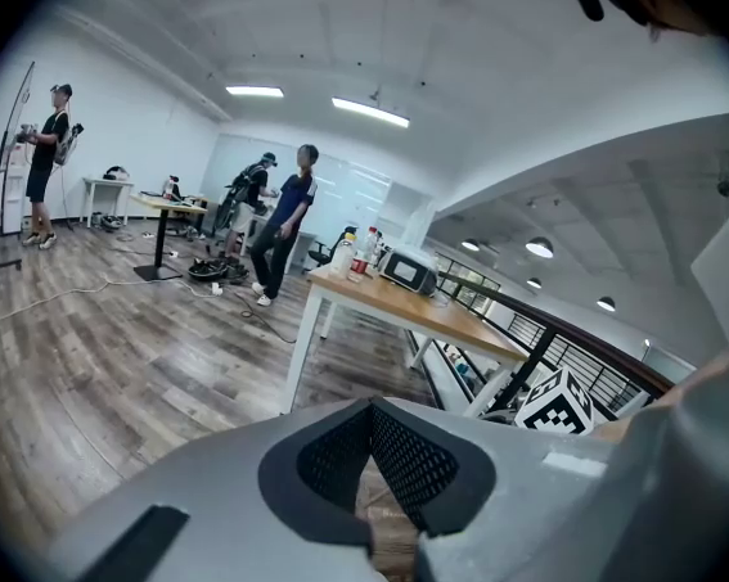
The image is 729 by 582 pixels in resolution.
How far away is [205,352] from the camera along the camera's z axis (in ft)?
3.273

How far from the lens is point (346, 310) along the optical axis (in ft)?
8.745

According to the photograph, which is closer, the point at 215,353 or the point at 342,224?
the point at 215,353

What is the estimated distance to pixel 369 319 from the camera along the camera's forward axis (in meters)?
2.676

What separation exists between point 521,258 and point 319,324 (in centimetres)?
702.7

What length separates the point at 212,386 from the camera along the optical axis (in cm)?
82.3

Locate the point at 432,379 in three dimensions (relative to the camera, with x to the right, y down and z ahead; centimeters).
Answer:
(61.9, 81.0, 161.4)

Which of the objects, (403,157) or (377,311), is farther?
(403,157)

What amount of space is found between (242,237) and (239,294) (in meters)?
2.212

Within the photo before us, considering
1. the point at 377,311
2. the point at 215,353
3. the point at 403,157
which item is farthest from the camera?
the point at 403,157

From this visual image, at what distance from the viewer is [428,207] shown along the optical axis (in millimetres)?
3799

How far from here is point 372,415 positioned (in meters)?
0.098

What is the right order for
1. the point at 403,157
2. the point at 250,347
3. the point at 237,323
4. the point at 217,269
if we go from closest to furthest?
1. the point at 250,347
2. the point at 237,323
3. the point at 217,269
4. the point at 403,157

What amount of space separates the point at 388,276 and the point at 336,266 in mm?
525

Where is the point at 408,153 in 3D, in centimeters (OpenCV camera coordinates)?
(86.2, -281.9, 347.4)

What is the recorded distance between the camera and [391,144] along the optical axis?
3460mm

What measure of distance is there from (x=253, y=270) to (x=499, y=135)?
13.004 ft

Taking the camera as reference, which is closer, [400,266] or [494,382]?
[494,382]

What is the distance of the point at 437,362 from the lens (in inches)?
73.44

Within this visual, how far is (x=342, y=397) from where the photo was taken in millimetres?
1148

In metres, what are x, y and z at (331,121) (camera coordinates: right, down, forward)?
(-0.739, -3.626, 3.416)

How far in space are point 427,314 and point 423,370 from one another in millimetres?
1373

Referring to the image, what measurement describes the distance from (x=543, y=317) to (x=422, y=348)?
3.523ft
